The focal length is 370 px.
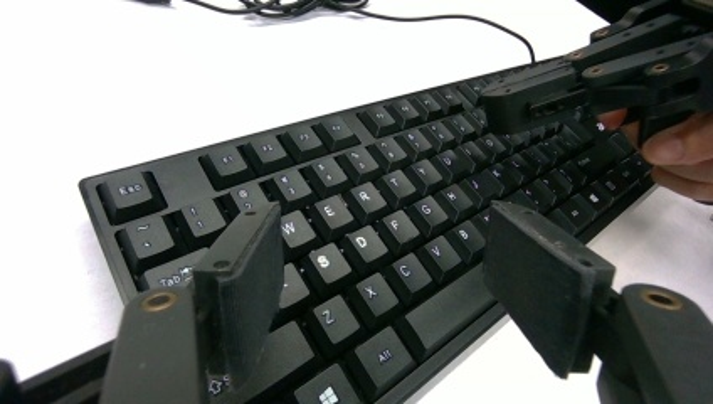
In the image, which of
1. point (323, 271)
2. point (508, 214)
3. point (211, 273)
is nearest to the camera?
point (211, 273)

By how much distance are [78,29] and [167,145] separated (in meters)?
0.10

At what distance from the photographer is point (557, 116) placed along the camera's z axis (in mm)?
178

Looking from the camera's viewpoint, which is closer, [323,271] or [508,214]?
[508,214]

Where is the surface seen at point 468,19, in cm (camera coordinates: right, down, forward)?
(11.0, -18.0, 35.8)

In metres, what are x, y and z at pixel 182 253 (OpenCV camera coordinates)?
(-0.063, 0.018, 0.131)

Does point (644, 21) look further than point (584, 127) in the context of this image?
No

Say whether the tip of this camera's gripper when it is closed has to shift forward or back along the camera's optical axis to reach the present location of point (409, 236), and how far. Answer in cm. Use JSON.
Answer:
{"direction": "forward", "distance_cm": 4.5}

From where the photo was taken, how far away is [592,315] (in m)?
0.07

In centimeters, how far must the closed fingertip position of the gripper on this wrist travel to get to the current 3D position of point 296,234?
4.5

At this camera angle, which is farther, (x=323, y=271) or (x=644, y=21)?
(x=644, y=21)

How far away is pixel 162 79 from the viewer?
202 mm

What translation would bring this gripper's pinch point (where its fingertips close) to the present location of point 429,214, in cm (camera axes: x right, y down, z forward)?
(2.4, -0.2, 5.5)

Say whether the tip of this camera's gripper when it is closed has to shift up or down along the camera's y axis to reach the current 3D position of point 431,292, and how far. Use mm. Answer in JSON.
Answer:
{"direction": "down", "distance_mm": 30}

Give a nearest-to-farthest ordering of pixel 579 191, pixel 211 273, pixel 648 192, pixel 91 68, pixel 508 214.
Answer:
pixel 211 273 → pixel 508 214 → pixel 91 68 → pixel 579 191 → pixel 648 192

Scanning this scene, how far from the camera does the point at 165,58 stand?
21.3cm

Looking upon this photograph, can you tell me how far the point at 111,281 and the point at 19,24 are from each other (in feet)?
0.55

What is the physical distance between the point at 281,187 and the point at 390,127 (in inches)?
2.93

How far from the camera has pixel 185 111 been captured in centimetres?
19.3

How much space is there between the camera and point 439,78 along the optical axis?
283 mm

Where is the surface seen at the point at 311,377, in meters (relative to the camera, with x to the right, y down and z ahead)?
(-0.015, 0.057, 0.119)

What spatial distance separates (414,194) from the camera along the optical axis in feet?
0.57

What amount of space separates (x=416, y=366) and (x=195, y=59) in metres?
0.21

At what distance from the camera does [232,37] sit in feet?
0.79

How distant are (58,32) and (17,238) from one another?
13.3 centimetres

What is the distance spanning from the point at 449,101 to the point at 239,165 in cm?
13.6

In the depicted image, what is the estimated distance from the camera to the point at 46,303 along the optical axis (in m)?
0.12
